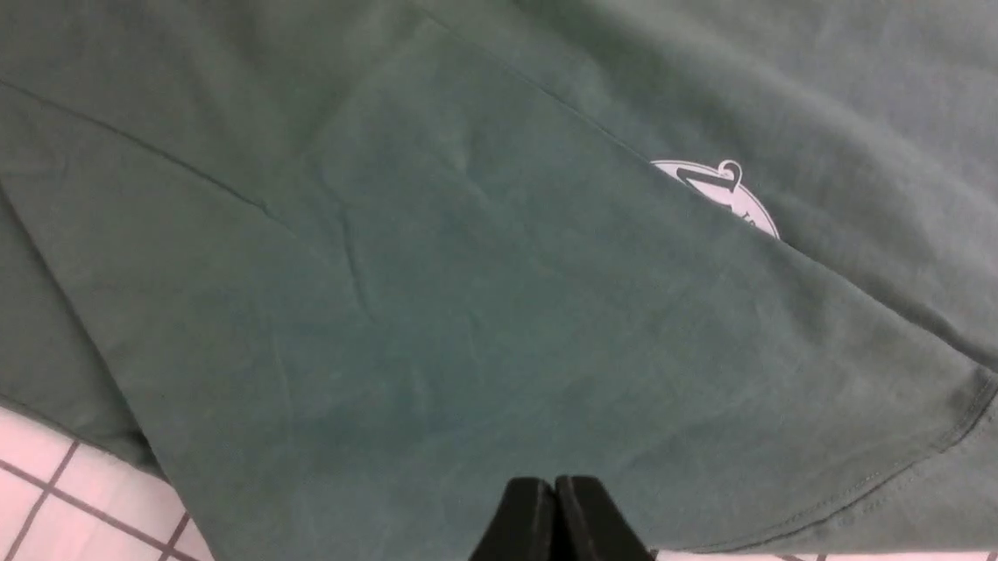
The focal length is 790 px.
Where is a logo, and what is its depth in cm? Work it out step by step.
Location: (720, 188)
Edges: (715, 201), (737, 163)
Apparent size = √((737 − 715)² + (201 − 163)²) = 44 px
True size ≈ 1.7 cm
Distance from the camera = focal length × true size ÷ apparent size = 790 × 1.7 ÷ 44 = 30.5 cm
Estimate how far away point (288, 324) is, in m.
0.28
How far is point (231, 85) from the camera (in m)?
0.32
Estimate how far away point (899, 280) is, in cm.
27.7
